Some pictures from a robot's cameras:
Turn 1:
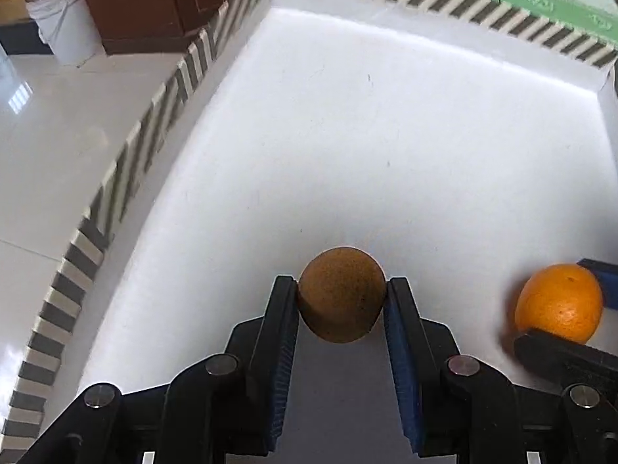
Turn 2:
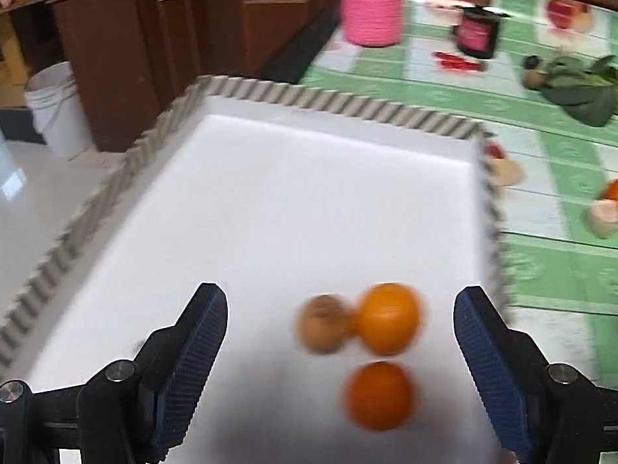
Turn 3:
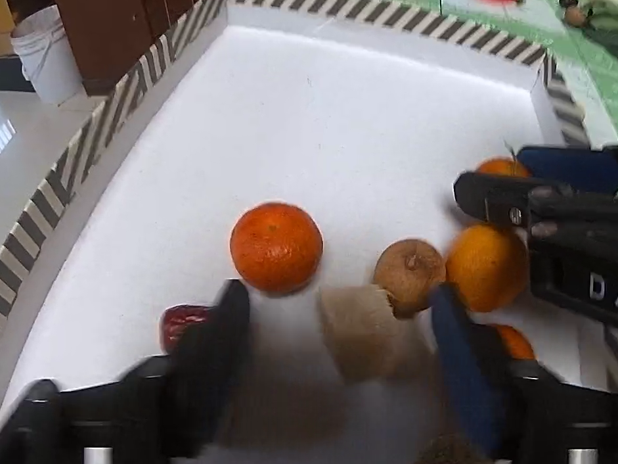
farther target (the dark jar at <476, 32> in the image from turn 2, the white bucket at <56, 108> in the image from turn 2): the white bucket
